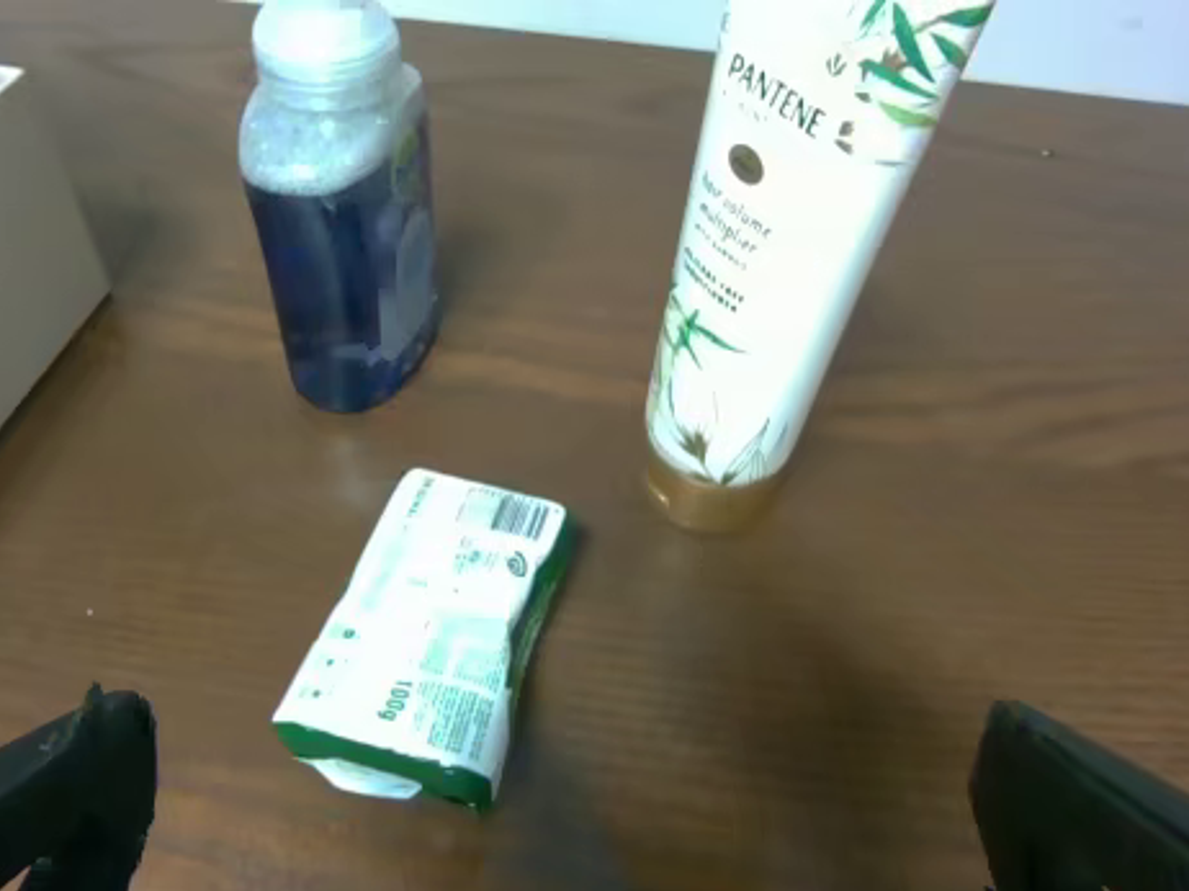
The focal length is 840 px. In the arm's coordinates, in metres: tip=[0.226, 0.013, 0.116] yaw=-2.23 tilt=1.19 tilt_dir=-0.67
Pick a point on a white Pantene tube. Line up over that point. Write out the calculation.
White Pantene tube: pixel (837, 68)
Going straight down, the gripper lands: below the image
Error right in the image ~ 0.054 m
Error up in the image ~ 0.130 m
Image right, in the arm's axes = (cos(yaw), sin(yaw)) = (cos(-2.23), sin(-2.23)) = (-0.612, -0.790)
Image up, in the arm's axes = (-sin(yaw), cos(yaw)) = (0.790, -0.612)
Move = error right * image right + error up * image up = 0.054 * (-0.612, -0.790) + 0.130 * (0.790, -0.612) = (0.070, -0.122) m
Target = tip + move = (0.226, 0.013) + (0.070, -0.122) = (0.296, -0.109) m
Distance to move = sqrt(0.070**2 + (-0.122)**2) = 0.141 m
Lined up already (within 0.02 m)? 0.141 >= 0.02, so no
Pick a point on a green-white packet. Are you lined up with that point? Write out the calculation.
Green-white packet: pixel (397, 706)
Going straight down, the gripper lands: below the image
Error right in the image ~ -0.035 m
Error up in the image ~ 0.054 m
Image right, in the arm's axes = (cos(yaw), sin(yaw)) = (cos(-2.23), sin(-2.23)) = (-0.612, -0.790)
Image up, in the arm's axes = (-sin(yaw), cos(yaw)) = (0.790, -0.612)
Move = error right * image right + error up * image up = -0.035 * (-0.612, -0.790) + 0.054 * (0.790, -0.612) = (0.064, -0.005) m
Target = tip + move = (0.226, 0.013) + (0.064, -0.005) = (0.290, 0.008) m
Distance to move = sqrt(0.064**2 + (-0.005)**2) = 0.064 m
Lined up (within 0.02 m)? 0.064 >= 0.02, so no
